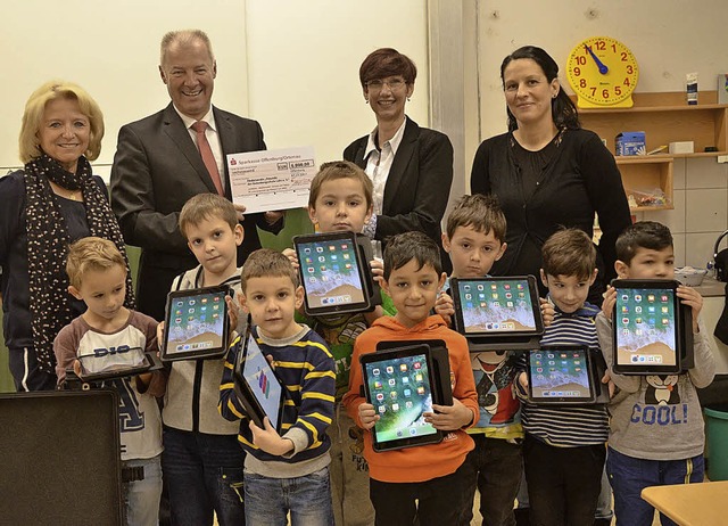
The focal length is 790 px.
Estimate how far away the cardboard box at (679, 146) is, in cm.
502.9
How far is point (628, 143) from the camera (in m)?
4.965
